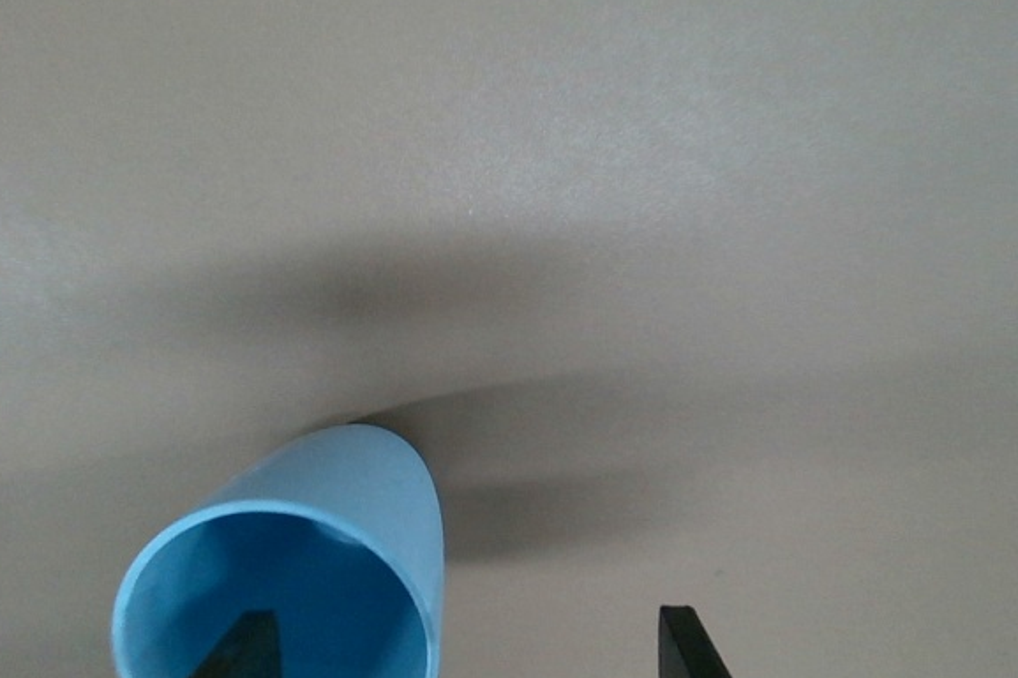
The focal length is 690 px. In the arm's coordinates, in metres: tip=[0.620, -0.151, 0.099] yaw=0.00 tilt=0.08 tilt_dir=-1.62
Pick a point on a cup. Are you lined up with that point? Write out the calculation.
Cup: at (366, 601)
Where the gripper would land: (485, 474)
Error right in the image ≈ -0.041 m
Error up in the image ≈ -0.034 m
Image right, in the arm's axes = (cos(yaw), sin(yaw)) = (cos(0.00), sin(0.00)) = (1.000, 0.000)
Image up, in the arm's axes = (-sin(yaw), cos(yaw)) = (0.000, 1.000)
Move = error right × image right + error up × image up = -0.041 × (1.000, 0.000) + (-0.034) × (0.000, 1.000) = (-0.041, -0.034) m
Target = tip + move = (0.620, -0.151) + (-0.041, -0.034) = (0.579, -0.185) m
Length of the move = √((-0.041)² + (-0.034)²) = 0.053 m
Lined up (within 0.02 m)? 0.053 ≥ 0.02, so no
